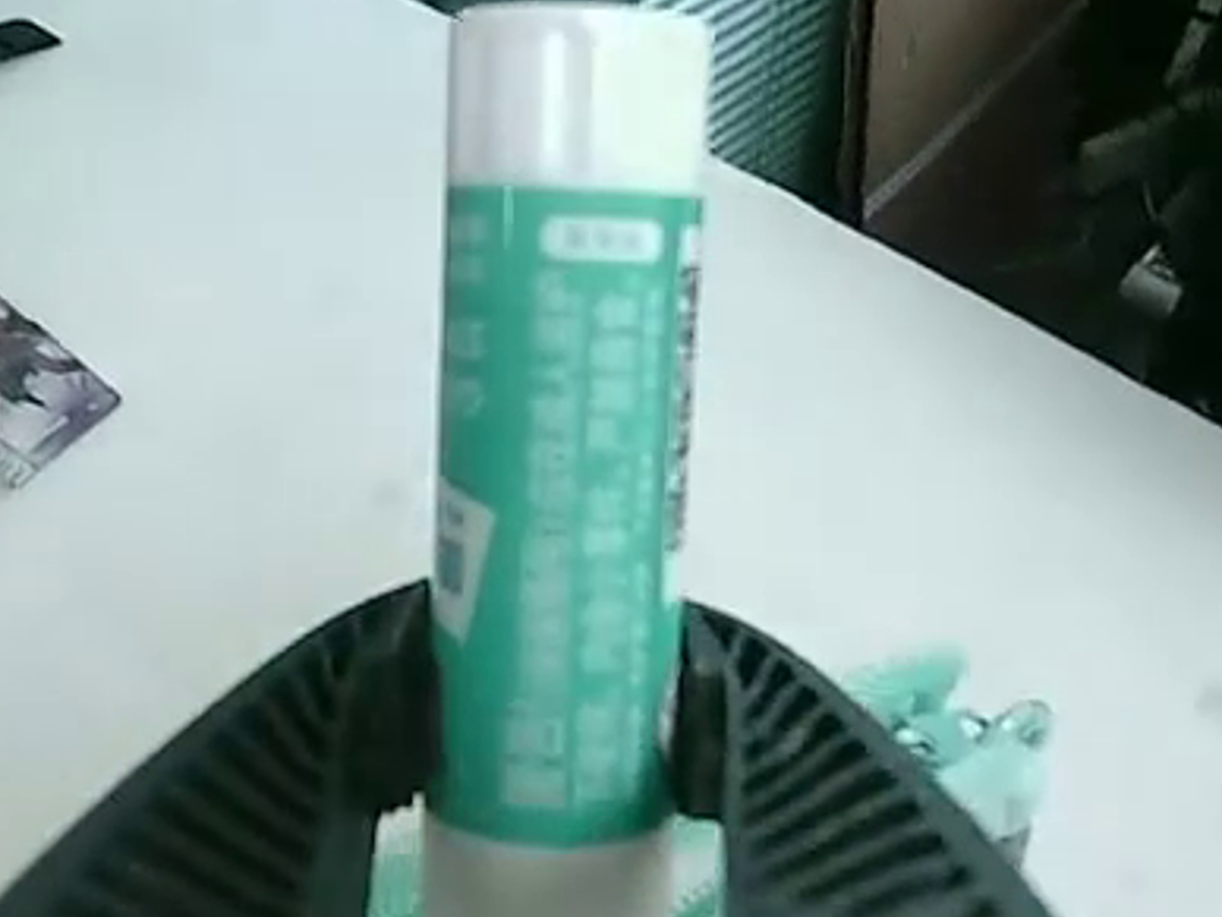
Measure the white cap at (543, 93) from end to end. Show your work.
Real size ~ 2.2 cm
Endpoints: (453, 89), (707, 101)
Apparent size = sqrt((707 - 453)**2 + (101 - 89)**2) = 254 px
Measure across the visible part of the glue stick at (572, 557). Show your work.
Real size ~ 2.1 cm
Endpoints: (439, 552), (675, 561)
Apparent size = sqrt((675 - 439)**2 + (561 - 552)**2) = 236 px
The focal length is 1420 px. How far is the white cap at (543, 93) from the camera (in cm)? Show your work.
Depth = focal length * real size / apparent size = 1420 * 2.2 / 254 = 12.3 cm
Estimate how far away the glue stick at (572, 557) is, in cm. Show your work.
Depth = focal length * real size / apparent size = 1420 * 2.1 / 236 = 12.6 cm
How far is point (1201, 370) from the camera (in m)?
0.65
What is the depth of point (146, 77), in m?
0.61
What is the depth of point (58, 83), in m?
0.60
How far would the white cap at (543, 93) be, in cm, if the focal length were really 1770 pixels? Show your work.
Depth = focal length * real size / apparent size = 1770 * 2.2 / 254 = 15.3 cm
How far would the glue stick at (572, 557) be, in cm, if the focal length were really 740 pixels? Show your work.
Depth = focal length * real size / apparent size = 740 * 2.1 / 236 = 6.6 cm
